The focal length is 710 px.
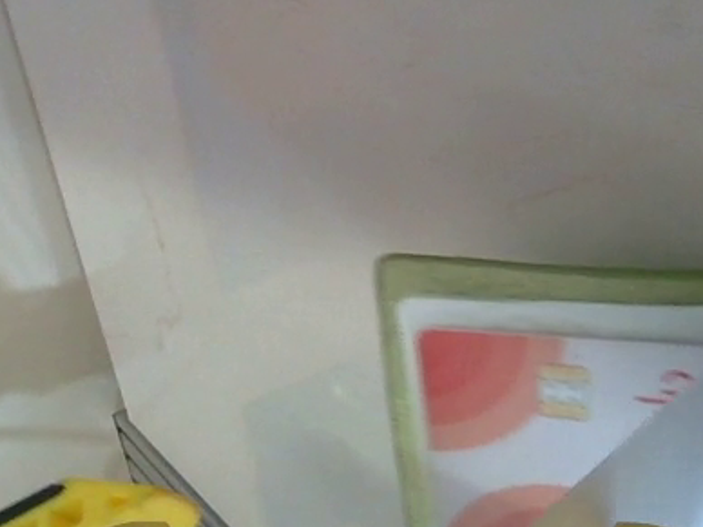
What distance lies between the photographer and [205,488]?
1.573 ft

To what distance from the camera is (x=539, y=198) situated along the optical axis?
0.156 metres

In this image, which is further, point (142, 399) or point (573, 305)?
point (142, 399)

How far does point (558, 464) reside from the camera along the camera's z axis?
0.134 metres

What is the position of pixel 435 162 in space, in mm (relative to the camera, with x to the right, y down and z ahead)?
(22, -26, 181)

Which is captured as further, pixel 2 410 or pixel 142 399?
pixel 2 410

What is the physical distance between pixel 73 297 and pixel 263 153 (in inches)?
16.44

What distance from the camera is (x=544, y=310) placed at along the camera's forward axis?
0.126 metres

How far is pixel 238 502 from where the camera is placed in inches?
16.69

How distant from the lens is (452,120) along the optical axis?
17.2 centimetres

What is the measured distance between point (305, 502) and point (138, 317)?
20.7 cm

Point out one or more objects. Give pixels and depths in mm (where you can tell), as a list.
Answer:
- credit card [520,390]: 133 mm
- card holder [602,285]

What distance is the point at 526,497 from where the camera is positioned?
5.53 inches

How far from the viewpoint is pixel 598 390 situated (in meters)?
0.126

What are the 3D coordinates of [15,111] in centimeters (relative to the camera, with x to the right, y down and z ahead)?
(-25.8, -11.7, 56.2)

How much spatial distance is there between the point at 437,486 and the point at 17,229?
517mm

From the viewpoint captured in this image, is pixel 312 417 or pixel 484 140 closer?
pixel 484 140

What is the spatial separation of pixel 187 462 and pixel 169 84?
292 millimetres
